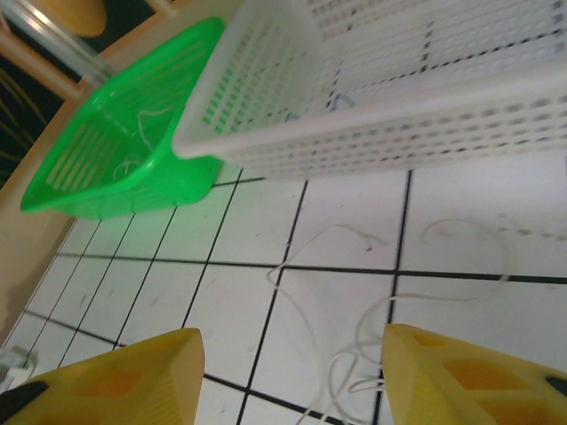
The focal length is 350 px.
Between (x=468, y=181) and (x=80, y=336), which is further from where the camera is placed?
(x=80, y=336)

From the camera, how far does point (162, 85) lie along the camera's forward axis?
1.842 feet

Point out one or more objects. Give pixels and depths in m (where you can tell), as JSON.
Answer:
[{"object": "white basket", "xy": [399, 124]}, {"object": "table", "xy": [496, 336], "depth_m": 0.190}, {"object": "thin white cable", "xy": [306, 319]}]

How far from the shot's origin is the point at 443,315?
21.1 cm

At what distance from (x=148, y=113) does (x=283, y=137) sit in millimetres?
490

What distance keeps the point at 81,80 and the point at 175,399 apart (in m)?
0.835

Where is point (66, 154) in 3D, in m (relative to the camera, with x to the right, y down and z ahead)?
(-0.369, -0.105, 0.588)

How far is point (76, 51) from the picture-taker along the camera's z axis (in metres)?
0.702

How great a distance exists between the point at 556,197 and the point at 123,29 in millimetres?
714

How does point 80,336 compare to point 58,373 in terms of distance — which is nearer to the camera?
point 58,373

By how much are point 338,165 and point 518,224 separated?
128 millimetres

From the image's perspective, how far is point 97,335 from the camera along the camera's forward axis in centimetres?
41.2

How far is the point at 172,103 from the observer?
584 mm

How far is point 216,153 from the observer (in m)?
0.260

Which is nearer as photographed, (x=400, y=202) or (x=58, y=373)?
(x=58, y=373)

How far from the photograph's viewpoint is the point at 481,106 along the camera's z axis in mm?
170

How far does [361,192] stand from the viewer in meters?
0.293

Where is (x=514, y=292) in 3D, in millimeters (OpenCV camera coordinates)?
(130, 43, 195)
